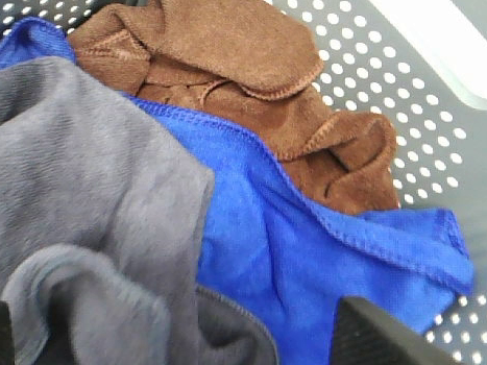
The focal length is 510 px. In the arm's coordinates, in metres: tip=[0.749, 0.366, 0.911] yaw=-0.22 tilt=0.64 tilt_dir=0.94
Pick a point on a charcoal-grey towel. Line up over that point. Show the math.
Charcoal-grey towel: at (49, 203)
Where the gripper would land: (120, 328)
Offset right in the picture ≈ -0.022 m
Offset up in the picture ≈ 0.048 m
Picture right, in the arm's axes = (cos(yaw), sin(yaw)) = (cos(-0.22), sin(-0.22)) = (0.976, -0.218)
Picture up, in the arm's axes = (-sin(yaw), cos(yaw)) = (0.218, 0.976)
Move = offset right × picture right + offset up × picture up = -0.022 × (0.976, -0.218) + 0.048 × (0.218, 0.976) = (-0.011, 0.052) m
Target = tip + move = (0.749, 0.366) + (-0.011, 0.052) = (0.738, 0.418) m
Length of the move = √((-0.011)² + 0.052²) = 0.053 m
Already lined up (within 0.02 m)? 0.053 ≥ 0.02, so no
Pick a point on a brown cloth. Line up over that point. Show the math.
Brown cloth: at (236, 67)
Where the gripper would land: (120, 328)
Offset right in the picture ≈ 0.071 m
Offset up in the picture ≈ 0.133 m
Picture right, in the arm's axes = (cos(yaw), sin(yaw)) = (cos(-0.22), sin(-0.22)) = (0.976, -0.218)
Picture up, in the arm's axes = (-sin(yaw), cos(yaw)) = (0.218, 0.976)
Move = offset right × picture right + offset up × picture up = 0.071 × (0.976, -0.218) + 0.133 × (0.218, 0.976) = (0.098, 0.114) m
Target = tip + move = (0.749, 0.366) + (0.098, 0.114) = (0.847, 0.480) m
Length of the move = √(0.098² + 0.114²) = 0.150 m
Already lined up (within 0.02 m)? 0.150 ≥ 0.02, so no
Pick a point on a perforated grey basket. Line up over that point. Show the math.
Perforated grey basket: at (423, 129)
Where the gripper would land: (120, 328)
Offset right in the picture ≈ 0.162 m
Offset up in the picture ≈ 0.100 m
Picture right, in the arm's axes = (cos(yaw), sin(yaw)) = (cos(-0.22), sin(-0.22)) = (0.976, -0.218)
Picture up, in the arm's axes = (-sin(yaw), cos(yaw)) = (0.218, 0.976)
Move = offset right × picture right + offset up × picture up = 0.162 × (0.976, -0.218) + 0.100 × (0.218, 0.976) = (0.180, 0.062) m
Target = tip + move = (0.749, 0.366) + (0.180, 0.062) = (0.929, 0.428) m
Length of the move = √(0.180² + 0.062²) = 0.190 m
Already lined up (within 0.02 m)? 0.190 ≥ 0.02, so no
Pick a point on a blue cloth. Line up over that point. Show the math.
Blue cloth: at (288, 256)
Where the gripper would land: (120, 328)
Offset right in the picture ≈ 0.104 m
Offset up in the picture ≈ 0.035 m
Picture right, in the arm's axes = (cos(yaw), sin(yaw)) = (cos(-0.22), sin(-0.22)) = (0.976, -0.218)
Picture up, in the arm's axes = (-sin(yaw), cos(yaw)) = (0.218, 0.976)
Move = offset right × picture right + offset up × picture up = 0.104 × (0.976, -0.218) + 0.035 × (0.218, 0.976) = (0.109, 0.011) m
Target = tip + move = (0.749, 0.366) + (0.109, 0.011) = (0.858, 0.377) m
Length of the move = √(0.109² + 0.011²) = 0.110 m
Already lined up (within 0.02 m)? 0.110 ≥ 0.02, so no
